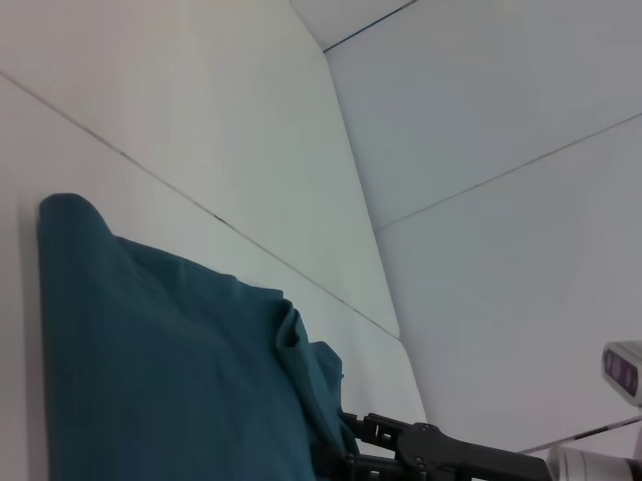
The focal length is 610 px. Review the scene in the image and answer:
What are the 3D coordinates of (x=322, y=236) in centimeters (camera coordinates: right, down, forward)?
(1.0, -1.0, 73.2)

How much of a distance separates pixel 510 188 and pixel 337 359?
44.9 centimetres

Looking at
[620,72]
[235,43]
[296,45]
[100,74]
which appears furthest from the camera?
[296,45]

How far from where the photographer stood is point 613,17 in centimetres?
86.9

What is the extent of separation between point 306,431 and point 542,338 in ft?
1.519

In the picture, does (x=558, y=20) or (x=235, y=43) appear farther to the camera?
(x=558, y=20)

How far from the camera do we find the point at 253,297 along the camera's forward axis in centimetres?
48.2

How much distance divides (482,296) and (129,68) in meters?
0.589

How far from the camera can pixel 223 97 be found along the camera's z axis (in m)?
0.612

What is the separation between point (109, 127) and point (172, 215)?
7.3 centimetres

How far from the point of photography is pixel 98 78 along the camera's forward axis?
1.384 feet

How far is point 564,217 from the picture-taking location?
839mm

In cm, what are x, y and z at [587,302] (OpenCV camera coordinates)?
(35.2, 7.3, 79.5)

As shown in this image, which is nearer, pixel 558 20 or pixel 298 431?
pixel 298 431

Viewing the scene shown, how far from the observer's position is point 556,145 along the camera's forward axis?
0.870 meters

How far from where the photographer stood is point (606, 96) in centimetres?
84.8

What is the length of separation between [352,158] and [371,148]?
36 mm

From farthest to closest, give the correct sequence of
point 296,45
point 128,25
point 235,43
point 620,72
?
point 296,45 → point 620,72 → point 235,43 → point 128,25

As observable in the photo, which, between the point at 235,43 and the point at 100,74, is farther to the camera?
the point at 235,43

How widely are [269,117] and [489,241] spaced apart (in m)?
0.376

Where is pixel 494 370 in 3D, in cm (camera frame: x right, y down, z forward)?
(24.2, 16.9, 82.9)

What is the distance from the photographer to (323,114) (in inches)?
38.20

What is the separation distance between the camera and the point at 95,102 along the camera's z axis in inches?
16.02
